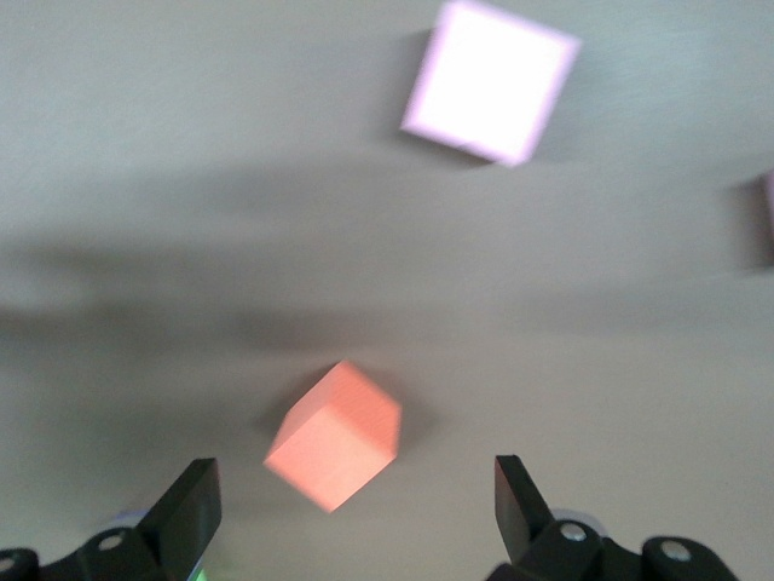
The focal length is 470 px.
distance, fingertips to the orange block: 144 millimeters
